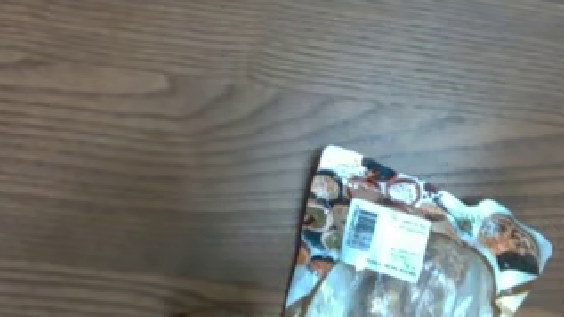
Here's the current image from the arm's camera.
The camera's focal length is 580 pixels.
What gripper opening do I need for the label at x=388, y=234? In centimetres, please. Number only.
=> 4.8
